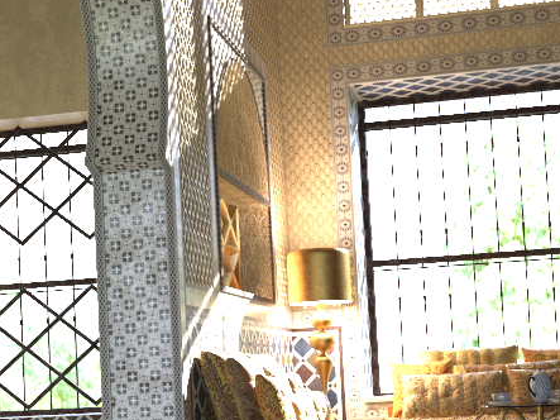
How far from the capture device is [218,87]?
36.7 feet

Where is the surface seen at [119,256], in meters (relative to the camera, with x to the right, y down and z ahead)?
(-1.33, 0.39, 9.31)

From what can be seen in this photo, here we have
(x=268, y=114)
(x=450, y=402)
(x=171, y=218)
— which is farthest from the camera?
(x=268, y=114)

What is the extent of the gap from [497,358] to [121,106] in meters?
6.00

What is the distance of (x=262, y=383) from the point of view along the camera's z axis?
9.41 meters

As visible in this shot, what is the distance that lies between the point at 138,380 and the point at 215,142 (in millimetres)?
2720

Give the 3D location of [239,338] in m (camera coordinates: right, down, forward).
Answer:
(-0.41, 1.30, 11.23)

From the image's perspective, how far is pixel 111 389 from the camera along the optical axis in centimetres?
917

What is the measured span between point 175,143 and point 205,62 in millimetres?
1504

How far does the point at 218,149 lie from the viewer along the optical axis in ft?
35.9

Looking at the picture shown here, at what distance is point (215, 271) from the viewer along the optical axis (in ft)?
34.4

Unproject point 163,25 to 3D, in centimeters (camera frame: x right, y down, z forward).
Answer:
(-96, -150, 942)

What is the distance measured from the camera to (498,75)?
14.2 m

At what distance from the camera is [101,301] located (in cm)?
927

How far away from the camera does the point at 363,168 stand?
49.5ft

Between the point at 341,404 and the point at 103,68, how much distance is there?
5957 millimetres

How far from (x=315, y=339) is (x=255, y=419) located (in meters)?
3.58

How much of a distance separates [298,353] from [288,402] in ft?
14.0

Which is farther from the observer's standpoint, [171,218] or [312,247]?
[312,247]

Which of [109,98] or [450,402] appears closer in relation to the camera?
[109,98]

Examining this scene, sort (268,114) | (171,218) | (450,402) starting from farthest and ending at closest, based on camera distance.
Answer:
1. (268,114)
2. (450,402)
3. (171,218)

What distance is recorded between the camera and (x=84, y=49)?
15089mm
